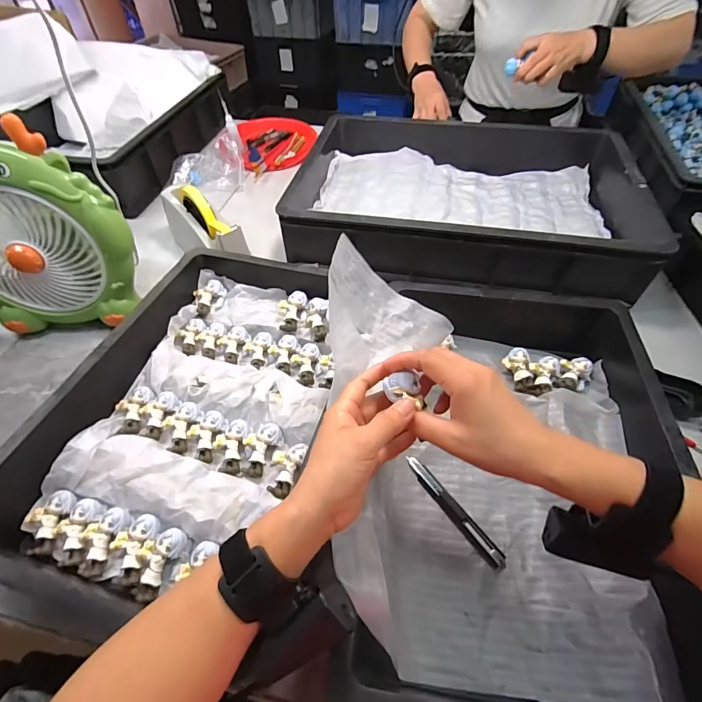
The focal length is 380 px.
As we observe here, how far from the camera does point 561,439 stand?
10.95 inches

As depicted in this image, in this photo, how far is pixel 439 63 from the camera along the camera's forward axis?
1605 mm

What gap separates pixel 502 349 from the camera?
56.1 cm

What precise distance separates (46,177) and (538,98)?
980 millimetres

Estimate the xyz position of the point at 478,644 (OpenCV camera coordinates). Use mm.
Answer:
(115, 266, 347)

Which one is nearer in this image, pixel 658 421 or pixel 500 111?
pixel 658 421

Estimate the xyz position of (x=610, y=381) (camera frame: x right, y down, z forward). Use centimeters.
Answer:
(33.4, 3.9, 49.3)

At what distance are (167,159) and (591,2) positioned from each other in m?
0.900

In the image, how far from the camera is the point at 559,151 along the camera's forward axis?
0.787 metres

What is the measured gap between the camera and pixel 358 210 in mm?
755

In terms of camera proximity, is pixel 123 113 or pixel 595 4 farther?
pixel 123 113

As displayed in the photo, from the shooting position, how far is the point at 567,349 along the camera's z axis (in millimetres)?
561

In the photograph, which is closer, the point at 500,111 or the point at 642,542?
the point at 642,542

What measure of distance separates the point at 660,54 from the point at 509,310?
56.3 cm

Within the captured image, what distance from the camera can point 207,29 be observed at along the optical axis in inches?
78.48

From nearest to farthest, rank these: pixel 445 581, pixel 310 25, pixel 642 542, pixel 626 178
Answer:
pixel 642 542
pixel 445 581
pixel 626 178
pixel 310 25

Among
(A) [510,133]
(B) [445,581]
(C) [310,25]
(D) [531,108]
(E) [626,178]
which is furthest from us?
(C) [310,25]

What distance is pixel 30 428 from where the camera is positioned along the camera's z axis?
391mm

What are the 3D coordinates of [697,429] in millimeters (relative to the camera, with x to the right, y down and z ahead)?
(434, 98, 480)

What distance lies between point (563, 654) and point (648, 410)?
25.7 centimetres

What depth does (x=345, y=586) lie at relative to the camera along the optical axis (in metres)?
0.294

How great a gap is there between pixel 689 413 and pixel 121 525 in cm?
67.6

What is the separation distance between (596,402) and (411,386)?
1.022 feet
